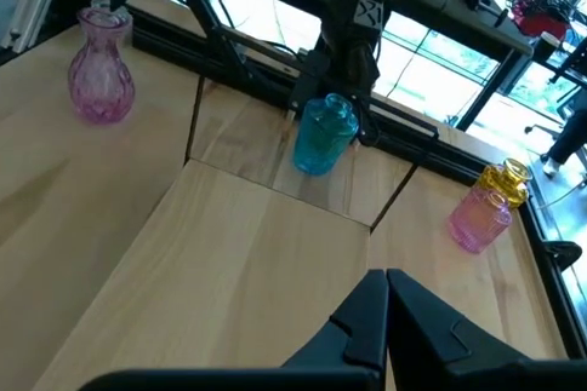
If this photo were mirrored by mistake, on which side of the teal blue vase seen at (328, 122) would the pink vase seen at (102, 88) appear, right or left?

Right.

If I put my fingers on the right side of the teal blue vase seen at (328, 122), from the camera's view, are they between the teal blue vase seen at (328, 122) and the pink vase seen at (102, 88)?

No.

